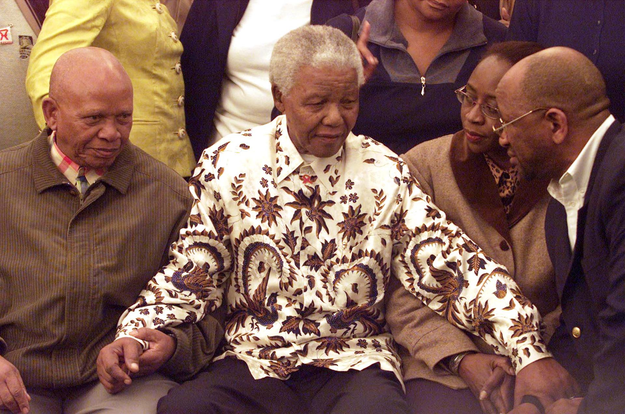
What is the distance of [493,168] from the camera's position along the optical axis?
9.59 ft

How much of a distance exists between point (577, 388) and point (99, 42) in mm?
2306

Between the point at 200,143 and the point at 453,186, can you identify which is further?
the point at 200,143

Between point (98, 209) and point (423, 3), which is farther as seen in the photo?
point (423, 3)

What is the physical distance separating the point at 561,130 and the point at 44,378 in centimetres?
187

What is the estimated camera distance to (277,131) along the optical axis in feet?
9.41

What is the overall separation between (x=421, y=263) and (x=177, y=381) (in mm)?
969

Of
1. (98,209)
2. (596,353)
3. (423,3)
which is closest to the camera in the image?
(596,353)

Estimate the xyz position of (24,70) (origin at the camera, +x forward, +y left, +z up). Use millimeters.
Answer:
(3369, 1257, 595)

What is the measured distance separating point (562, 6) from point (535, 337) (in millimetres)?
1405

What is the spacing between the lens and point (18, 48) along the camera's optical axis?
3.34 meters

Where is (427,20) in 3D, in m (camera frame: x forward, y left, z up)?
(3.29, -0.49, 0.80)

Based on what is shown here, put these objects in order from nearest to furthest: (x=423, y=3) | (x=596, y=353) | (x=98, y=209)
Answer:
(x=596, y=353) → (x=98, y=209) → (x=423, y=3)

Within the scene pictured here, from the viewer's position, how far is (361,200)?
9.07 feet

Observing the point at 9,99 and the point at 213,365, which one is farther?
the point at 9,99

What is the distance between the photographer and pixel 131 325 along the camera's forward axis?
261 centimetres

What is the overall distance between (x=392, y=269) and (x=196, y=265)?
728mm

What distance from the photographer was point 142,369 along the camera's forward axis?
2.58 m

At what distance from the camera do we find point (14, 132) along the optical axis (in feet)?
11.1

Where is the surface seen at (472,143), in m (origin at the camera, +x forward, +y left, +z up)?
(2.85, -0.59, 0.23)

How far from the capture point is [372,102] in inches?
129

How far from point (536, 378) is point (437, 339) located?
0.38m

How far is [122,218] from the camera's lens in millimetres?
2754
